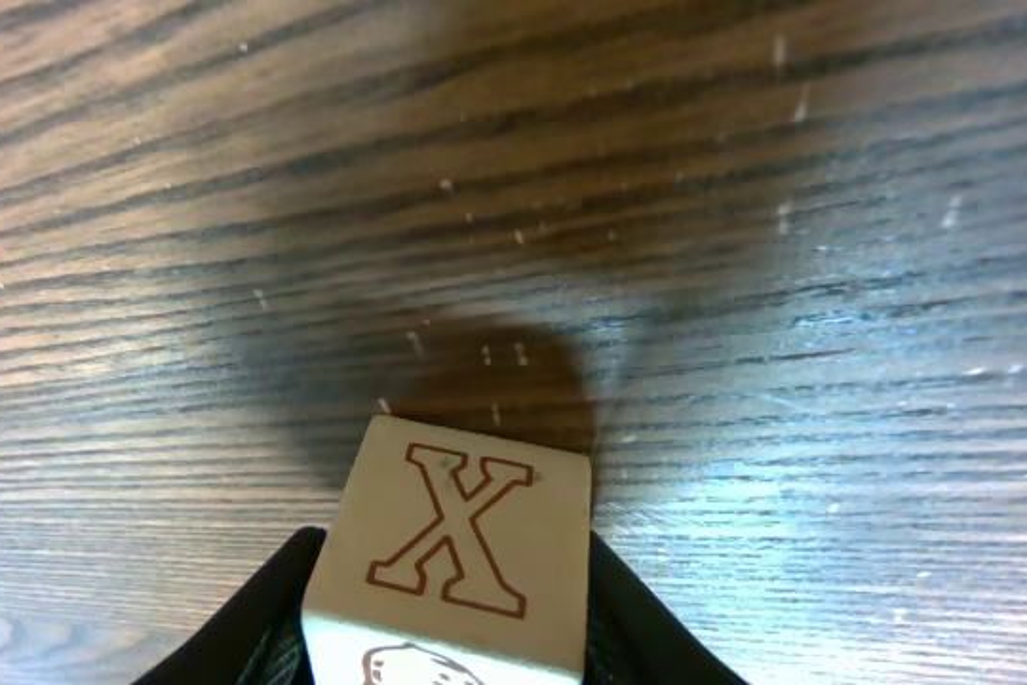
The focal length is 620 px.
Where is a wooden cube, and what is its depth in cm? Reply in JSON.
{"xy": [444, 602], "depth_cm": 6.9}
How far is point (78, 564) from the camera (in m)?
0.152
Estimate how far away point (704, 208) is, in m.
0.057
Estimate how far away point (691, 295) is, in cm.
6.4
